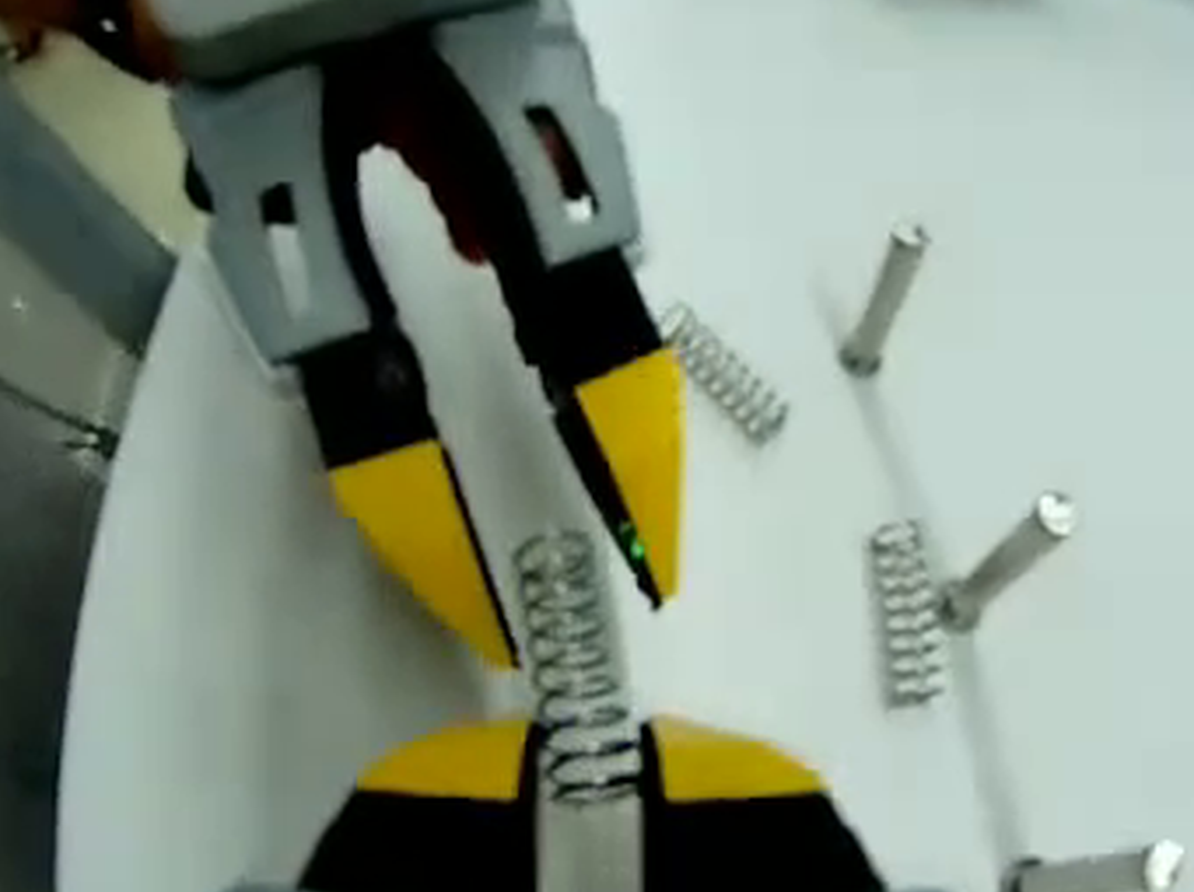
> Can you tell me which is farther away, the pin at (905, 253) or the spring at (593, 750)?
The pin
